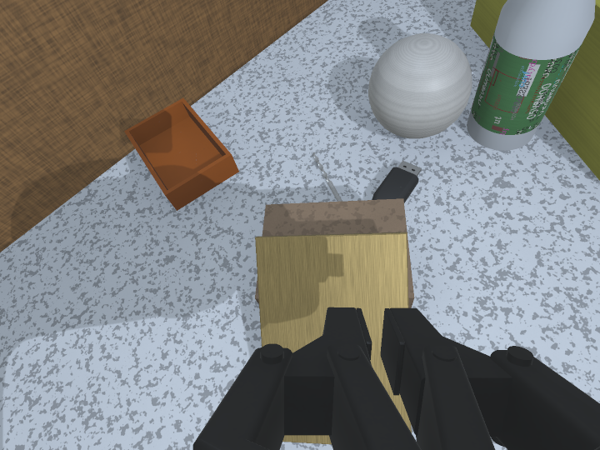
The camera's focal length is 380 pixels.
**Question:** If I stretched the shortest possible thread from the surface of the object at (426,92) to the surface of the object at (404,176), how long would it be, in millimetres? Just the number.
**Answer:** 16

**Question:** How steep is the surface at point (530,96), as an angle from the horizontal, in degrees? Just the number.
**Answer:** 90

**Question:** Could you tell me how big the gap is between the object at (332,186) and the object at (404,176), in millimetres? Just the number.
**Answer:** 17

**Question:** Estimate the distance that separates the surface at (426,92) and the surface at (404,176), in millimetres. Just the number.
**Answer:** 53

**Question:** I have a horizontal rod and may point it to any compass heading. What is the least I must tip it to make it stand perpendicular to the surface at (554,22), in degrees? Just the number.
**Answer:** 21

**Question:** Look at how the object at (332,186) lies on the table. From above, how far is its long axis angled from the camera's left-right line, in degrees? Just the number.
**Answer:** 69

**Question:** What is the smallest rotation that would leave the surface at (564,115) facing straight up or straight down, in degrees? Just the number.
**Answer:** 90

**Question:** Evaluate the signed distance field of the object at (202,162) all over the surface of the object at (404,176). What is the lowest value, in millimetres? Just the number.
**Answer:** 103

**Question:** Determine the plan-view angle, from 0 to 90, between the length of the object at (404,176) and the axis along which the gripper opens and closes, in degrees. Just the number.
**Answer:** 54

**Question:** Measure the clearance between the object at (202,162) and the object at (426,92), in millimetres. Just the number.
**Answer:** 103

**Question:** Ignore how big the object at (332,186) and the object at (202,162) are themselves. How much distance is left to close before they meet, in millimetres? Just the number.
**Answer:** 57

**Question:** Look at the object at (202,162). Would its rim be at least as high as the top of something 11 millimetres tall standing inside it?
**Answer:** Yes

